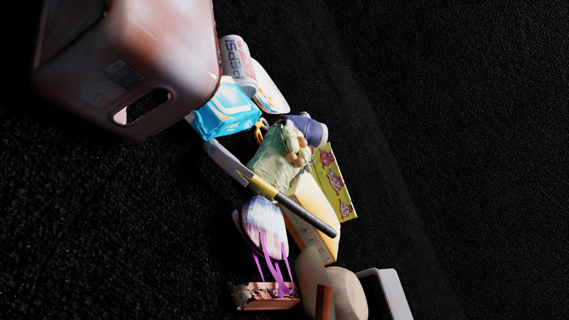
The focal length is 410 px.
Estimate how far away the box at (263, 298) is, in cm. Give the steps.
Opposite edges: (232, 297), (299, 295)
Real size across the view ≈ 11.4 cm
Size in pixels = √((299 − 232)² + (297 − 295)²) = 67 px
Depth = focal length × real size / size in pixels = 410 × 11.4 / 67 = 69.8 cm
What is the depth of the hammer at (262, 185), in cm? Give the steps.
Opposite edges: (204, 141), (331, 238)
Real size across the view ≈ 30.0 cm
Size in pixels = √((331 − 204)² + (238 − 141)²) = 160 px
Depth = focal length × real size / size in pixels = 410 × 30.0 / 160 = 76.9 cm
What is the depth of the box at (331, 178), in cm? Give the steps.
Opposite edges: (316, 147), (344, 221)
Real size across the view ≈ 22.1 cm
Size in pixels = √((344 − 316)² + (221 − 147)²) = 79 px
Depth = focal length × real size / size in pixels = 410 × 22.1 / 79 = 114.7 cm
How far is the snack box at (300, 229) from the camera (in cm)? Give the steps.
Opposite edges: (289, 185), (335, 259)
Real size across the view ≈ 20.6 cm
Size in pixels = √((335 − 289)² + (259 − 185)²) = 87 px
Depth = focal length × real size / size in pixels = 410 × 20.6 / 87 = 97.1 cm
